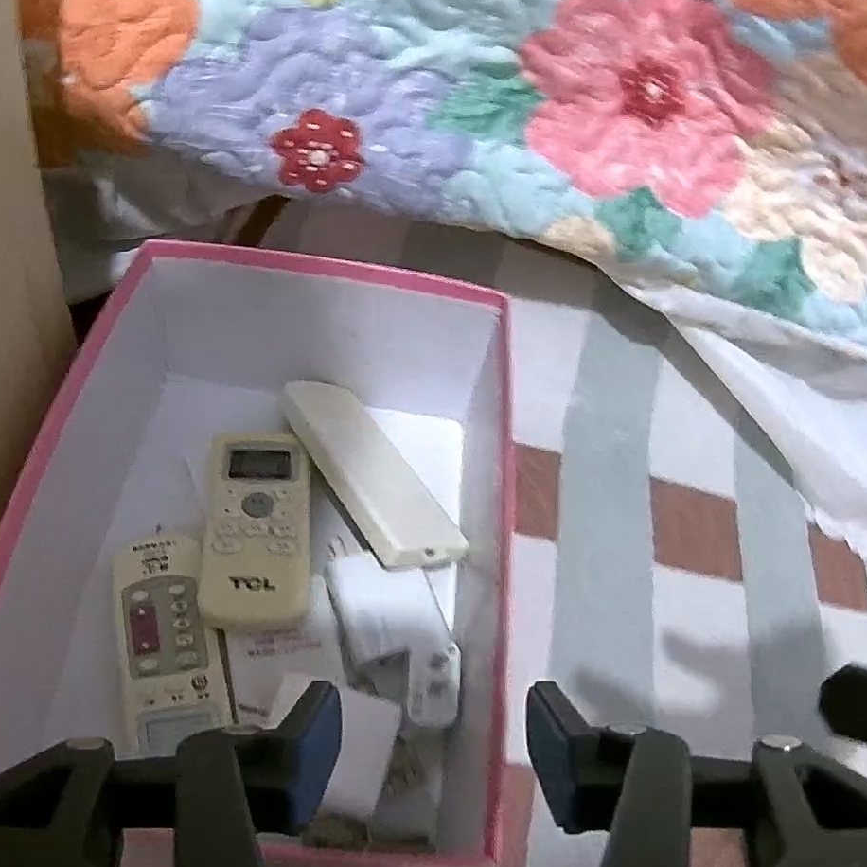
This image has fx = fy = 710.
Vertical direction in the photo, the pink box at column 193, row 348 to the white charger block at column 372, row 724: down.
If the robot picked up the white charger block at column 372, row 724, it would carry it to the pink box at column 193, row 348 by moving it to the left in the frame.
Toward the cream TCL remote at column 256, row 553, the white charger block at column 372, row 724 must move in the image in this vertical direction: up.
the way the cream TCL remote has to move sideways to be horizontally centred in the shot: right.
